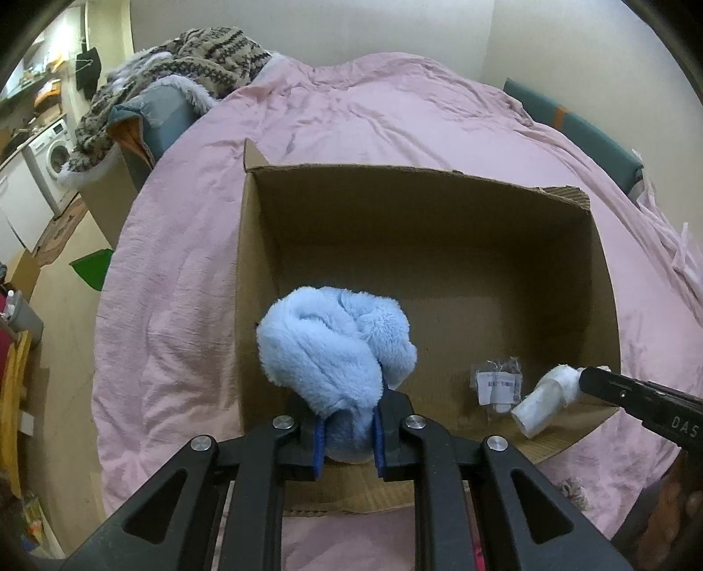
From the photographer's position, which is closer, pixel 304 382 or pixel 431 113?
pixel 304 382

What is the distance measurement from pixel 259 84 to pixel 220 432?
32.64 inches

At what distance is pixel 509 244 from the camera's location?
239 millimetres

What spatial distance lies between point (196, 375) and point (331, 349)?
0.20 meters

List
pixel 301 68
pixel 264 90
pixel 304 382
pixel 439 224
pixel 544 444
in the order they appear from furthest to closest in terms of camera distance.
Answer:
pixel 301 68, pixel 264 90, pixel 439 224, pixel 544 444, pixel 304 382

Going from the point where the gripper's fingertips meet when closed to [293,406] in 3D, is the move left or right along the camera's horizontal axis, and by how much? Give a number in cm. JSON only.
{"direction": "left", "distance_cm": 1.9}

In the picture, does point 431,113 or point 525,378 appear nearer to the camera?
point 525,378

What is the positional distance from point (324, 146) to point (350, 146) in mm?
55

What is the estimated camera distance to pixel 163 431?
180 mm

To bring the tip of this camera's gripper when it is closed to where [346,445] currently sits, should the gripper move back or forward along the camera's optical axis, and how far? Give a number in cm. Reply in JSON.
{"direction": "back", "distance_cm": 4.6}

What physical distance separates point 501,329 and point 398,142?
485mm

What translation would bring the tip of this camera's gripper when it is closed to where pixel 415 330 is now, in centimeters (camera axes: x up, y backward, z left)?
(0.7, -9.4, -5.8)

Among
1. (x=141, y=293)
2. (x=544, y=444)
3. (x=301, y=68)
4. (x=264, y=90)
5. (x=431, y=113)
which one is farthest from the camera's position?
(x=301, y=68)

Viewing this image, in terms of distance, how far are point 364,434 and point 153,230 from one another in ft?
1.07

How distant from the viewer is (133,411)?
191 mm

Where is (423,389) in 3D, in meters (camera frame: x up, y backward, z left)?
(-0.076, -0.212, -0.063)

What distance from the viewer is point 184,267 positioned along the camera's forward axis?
0.26 metres

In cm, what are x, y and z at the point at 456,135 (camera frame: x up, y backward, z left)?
(45.6, -61.6, -30.3)

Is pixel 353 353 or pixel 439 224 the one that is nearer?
pixel 353 353

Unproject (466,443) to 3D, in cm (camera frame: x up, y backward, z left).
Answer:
(-4.6, -7.2, -3.8)

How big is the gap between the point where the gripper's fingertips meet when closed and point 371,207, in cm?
11.0

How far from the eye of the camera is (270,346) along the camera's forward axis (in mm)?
80

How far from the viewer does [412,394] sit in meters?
0.21

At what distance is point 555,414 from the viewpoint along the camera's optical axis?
0.420 feet

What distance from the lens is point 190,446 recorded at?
0.203ft

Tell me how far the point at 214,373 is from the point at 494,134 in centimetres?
100.3

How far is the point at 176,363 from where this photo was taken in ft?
0.70
